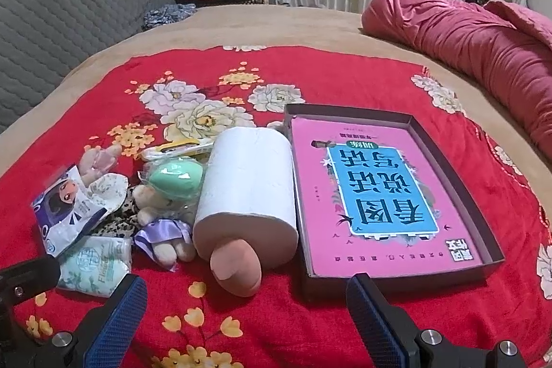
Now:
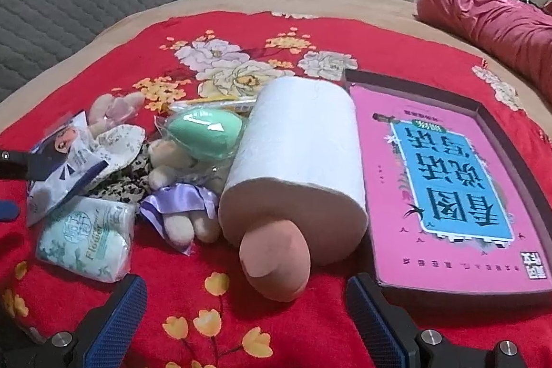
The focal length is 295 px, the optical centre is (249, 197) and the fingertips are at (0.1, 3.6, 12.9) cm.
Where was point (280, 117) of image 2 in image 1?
[230, 165]
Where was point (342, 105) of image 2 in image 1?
[278, 148]
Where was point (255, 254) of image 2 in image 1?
[221, 264]
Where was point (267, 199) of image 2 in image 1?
[225, 227]
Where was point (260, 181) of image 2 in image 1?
[219, 215]
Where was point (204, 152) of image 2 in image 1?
[177, 195]
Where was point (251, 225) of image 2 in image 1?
[217, 245]
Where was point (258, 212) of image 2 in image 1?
[220, 236]
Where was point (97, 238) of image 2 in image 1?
[105, 266]
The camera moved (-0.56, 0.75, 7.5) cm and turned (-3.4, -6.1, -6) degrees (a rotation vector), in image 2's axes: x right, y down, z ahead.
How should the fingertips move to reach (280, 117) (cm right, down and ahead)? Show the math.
Match in image 1: (230, 165)
Lens distortion: too large to triangulate
Estimated depth ≈ 18.9 cm
Right of the camera ≈ 2.0 cm
Down from the camera ≈ -5.3 cm
Offset = (right, down, depth) - fingertips = (2.0, -5.3, 18.9) - (0.1, 3.6, 12.9) = (1.9, -8.9, 6.0) cm
If I closed now, would that point be between the fingertips? no
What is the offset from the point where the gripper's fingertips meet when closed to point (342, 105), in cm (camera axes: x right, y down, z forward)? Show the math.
Match in image 1: (278, 148)
Lens distortion: too large to triangulate
Estimated depth ≈ 20.8 cm
Right of the camera ≈ 7.1 cm
Down from the camera ≈ -7.0 cm
Offset = (right, down, depth) - fingertips = (7.1, -7.0, 20.8) - (0.1, 3.6, 12.9) = (7.0, -10.6, 7.9) cm
If I closed now, would that point be between the fingertips? no
